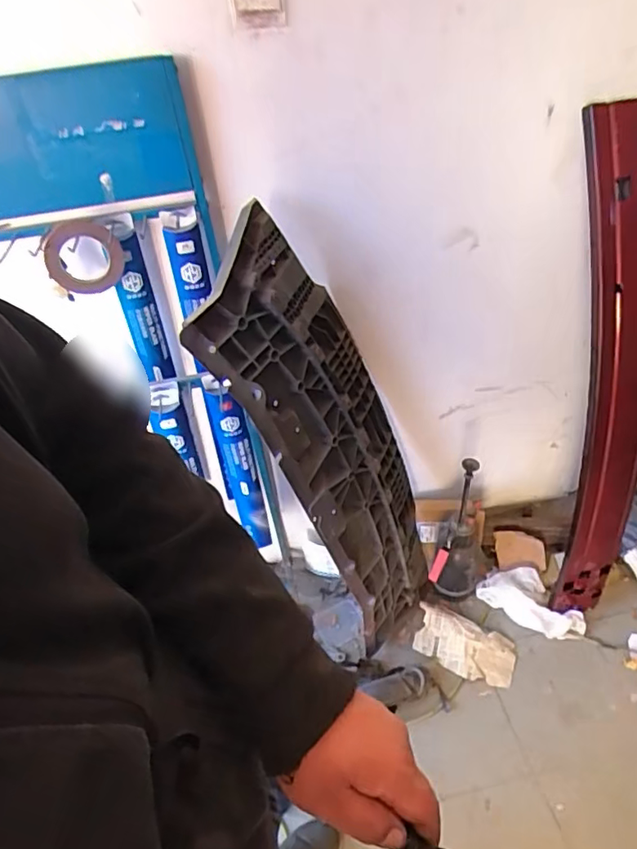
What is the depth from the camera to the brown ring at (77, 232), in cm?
94.1
